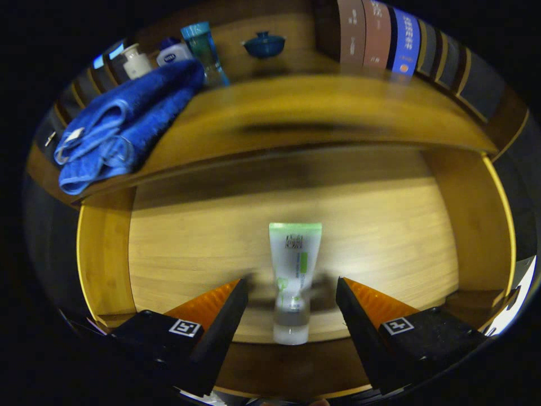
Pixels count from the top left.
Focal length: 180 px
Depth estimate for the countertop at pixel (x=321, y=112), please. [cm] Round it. About 12 cm from the camera.
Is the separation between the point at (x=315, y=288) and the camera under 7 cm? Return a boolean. false
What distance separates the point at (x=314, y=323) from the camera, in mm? It's about 145 mm away.
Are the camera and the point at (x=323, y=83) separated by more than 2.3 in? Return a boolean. true
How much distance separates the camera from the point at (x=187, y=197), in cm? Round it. Around 25 cm.
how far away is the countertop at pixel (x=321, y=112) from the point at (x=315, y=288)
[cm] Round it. About 18 cm, straight-line.
